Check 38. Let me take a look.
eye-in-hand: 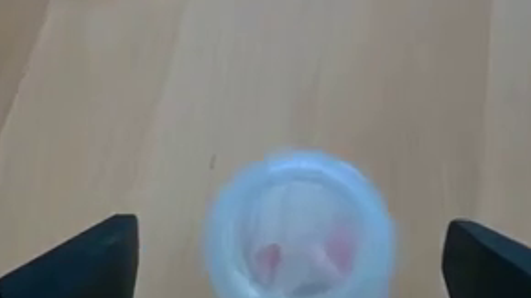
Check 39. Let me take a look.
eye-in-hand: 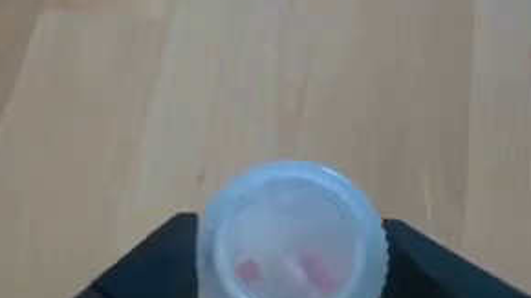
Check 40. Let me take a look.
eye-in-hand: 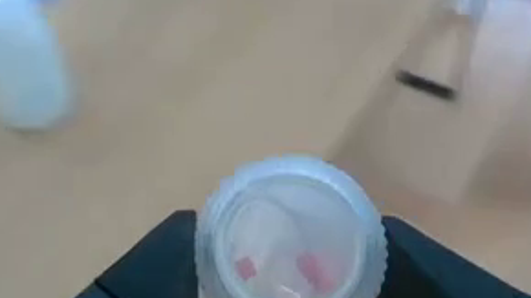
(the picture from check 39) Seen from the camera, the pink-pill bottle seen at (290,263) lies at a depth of 97 mm.
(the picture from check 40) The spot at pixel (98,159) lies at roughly 254 mm from the camera.
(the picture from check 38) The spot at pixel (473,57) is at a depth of 173 mm.
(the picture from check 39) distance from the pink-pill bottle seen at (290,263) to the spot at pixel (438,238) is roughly 71 mm
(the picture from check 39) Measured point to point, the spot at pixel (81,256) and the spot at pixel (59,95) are 54 mm apart.
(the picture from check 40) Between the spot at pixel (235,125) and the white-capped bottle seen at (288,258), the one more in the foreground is the white-capped bottle seen at (288,258).
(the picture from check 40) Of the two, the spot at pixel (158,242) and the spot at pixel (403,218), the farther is the spot at pixel (403,218).
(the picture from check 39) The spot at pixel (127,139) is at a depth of 177 mm.
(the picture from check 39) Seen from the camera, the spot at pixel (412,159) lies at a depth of 163 mm.
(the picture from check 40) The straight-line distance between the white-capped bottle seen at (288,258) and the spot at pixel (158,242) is 22 mm.
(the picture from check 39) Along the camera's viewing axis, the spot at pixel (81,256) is 164 mm out.
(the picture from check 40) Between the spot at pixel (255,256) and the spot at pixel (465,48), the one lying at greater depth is the spot at pixel (465,48).
